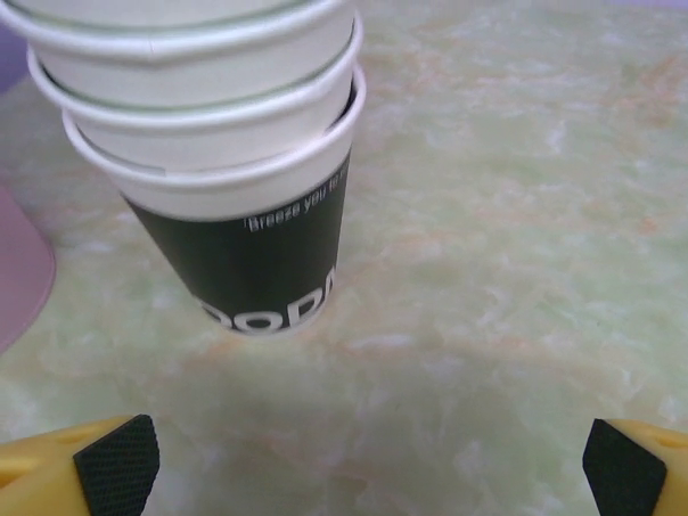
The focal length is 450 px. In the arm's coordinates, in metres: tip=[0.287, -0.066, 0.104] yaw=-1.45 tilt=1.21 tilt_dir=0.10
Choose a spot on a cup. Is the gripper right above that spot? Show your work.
Cup: at (246, 234)
Spot straight below the gripper: (356, 509)
Error right in the image ≈ -0.037 m
Error up in the image ≈ 0.057 m
Image right, in the arm's axes = (cos(yaw), sin(yaw)) = (cos(-1.45), sin(-1.45)) = (0.121, -0.993)
Image up, in the arm's axes = (-sin(yaw), cos(yaw)) = (0.993, 0.121)
Move = error right × image right + error up × image up = -0.037 × (0.121, -0.993) + 0.057 × (0.993, 0.121) = (0.052, 0.044) m
Goal = tip + move = (0.287, -0.066) + (0.052, 0.044) = (0.339, -0.022) m
Distance to move = √(0.052² + 0.044²) = 0.068 m
Lined up (within 0.02 m)? 0.068 ≥ 0.02, so no
